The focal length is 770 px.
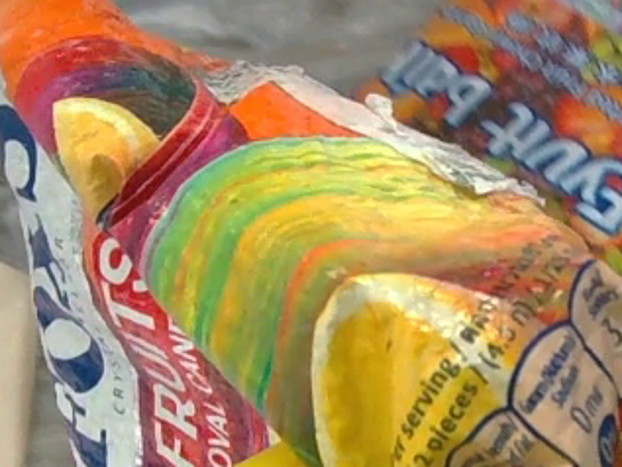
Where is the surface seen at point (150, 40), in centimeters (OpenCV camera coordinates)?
(-2.3, -2.8, 11.1)

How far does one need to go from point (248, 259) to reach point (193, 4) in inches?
21.86

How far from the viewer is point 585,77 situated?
0.363 meters

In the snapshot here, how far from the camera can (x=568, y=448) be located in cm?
6.0

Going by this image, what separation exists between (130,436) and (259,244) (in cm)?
7.9

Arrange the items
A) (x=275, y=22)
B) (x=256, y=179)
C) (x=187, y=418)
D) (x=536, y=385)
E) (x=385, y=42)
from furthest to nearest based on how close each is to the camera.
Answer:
1. (x=275, y=22)
2. (x=385, y=42)
3. (x=187, y=418)
4. (x=256, y=179)
5. (x=536, y=385)

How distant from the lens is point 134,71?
102 millimetres

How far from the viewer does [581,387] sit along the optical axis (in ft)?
0.198

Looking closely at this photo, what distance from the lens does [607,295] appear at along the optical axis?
0.206ft

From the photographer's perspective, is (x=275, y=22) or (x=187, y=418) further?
(x=275, y=22)

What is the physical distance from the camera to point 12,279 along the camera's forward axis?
0.475m

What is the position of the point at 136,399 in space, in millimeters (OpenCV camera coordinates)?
(-29, 28, 137)

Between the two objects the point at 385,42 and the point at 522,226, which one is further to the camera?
the point at 385,42

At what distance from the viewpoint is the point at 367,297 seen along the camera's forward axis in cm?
6.3

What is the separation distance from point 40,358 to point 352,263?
463 millimetres

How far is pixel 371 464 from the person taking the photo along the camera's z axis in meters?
0.066

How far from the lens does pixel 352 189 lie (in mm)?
78

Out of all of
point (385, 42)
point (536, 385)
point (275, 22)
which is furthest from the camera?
point (275, 22)

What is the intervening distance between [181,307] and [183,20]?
54.3 cm

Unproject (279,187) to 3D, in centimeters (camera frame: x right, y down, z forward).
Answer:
(-0.3, -0.5, 7.9)

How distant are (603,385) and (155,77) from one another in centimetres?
6.8
